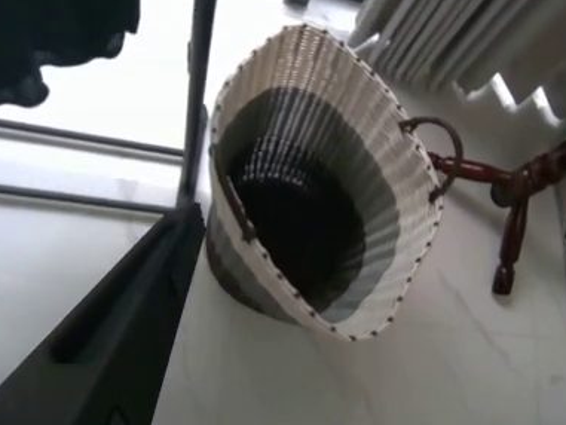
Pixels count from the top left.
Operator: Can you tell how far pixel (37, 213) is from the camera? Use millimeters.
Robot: 1052 millimeters.
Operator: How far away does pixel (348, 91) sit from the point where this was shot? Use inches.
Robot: 34.3 inches.
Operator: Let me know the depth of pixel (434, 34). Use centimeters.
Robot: 116.5 centimeters.
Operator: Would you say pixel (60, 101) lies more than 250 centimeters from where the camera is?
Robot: No.
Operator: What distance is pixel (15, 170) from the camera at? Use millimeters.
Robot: 1063 millimeters.
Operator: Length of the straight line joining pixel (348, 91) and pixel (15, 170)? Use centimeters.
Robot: 70.3 centimeters.
